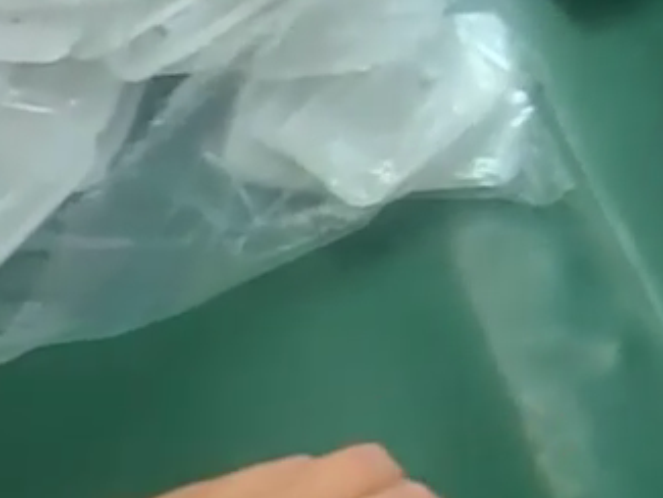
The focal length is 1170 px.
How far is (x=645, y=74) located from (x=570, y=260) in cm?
9.3

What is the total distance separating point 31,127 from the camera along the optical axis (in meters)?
0.370

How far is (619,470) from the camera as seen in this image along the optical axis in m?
0.326

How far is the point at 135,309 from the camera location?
348mm

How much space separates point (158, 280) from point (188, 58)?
74 millimetres

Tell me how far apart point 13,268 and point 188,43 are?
0.088 m

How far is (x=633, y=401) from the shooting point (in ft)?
1.083

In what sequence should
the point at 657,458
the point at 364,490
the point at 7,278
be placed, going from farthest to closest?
the point at 7,278 → the point at 657,458 → the point at 364,490

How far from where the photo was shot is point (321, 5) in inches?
14.16

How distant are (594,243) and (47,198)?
6.55 inches

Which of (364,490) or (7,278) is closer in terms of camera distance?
(364,490)

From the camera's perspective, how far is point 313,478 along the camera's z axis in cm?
27.9

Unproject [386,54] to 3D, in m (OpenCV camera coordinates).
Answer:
(0.017, -0.059, 0.352)

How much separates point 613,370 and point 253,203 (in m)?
0.119

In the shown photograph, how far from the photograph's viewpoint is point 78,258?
1.183 feet

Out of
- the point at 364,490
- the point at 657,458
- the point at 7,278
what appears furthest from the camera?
the point at 7,278

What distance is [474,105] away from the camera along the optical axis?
0.357 m

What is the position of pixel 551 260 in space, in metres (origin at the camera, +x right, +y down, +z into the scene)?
(0.065, 0.003, 0.343)

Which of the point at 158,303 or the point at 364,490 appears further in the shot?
the point at 158,303

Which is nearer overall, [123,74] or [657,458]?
[657,458]

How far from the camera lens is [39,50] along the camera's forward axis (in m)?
0.371

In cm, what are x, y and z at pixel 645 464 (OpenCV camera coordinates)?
(8.7, 6.0, 32.6)
